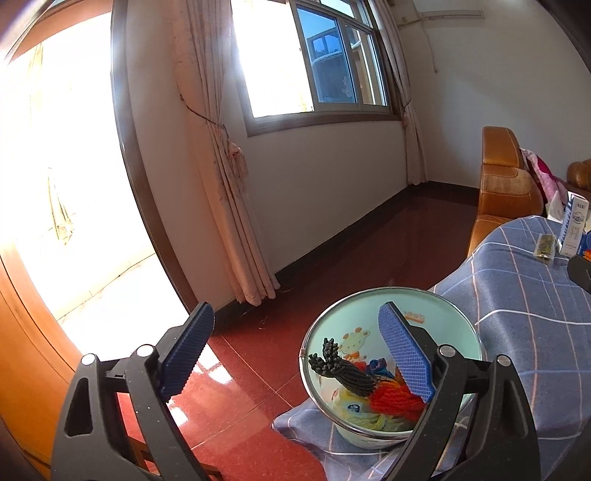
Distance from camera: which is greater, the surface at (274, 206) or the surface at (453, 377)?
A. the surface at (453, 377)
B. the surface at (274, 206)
B
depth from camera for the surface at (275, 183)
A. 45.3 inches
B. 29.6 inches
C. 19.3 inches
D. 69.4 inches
A
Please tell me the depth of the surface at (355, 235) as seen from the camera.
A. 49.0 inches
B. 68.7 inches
B
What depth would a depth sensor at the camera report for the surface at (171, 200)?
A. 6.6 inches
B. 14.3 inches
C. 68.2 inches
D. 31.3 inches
D
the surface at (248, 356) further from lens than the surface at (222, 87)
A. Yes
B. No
A
